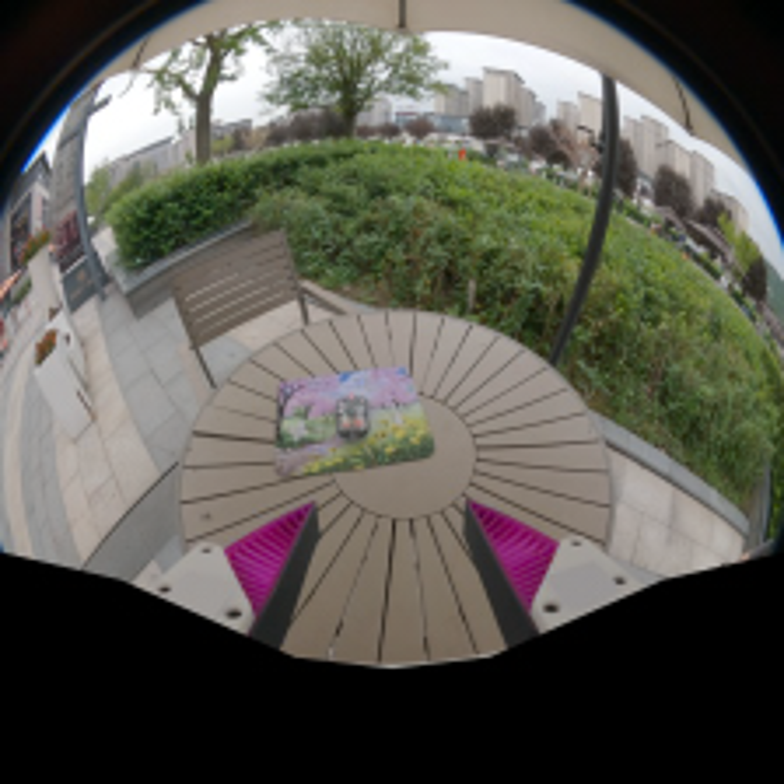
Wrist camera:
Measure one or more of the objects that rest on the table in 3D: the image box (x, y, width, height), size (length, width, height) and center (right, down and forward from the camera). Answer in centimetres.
colorful floral placemat: [276, 368, 158, 108]; [27.2, 21.5, 2.0]; [-7.8, 3.9, 55.3] cm

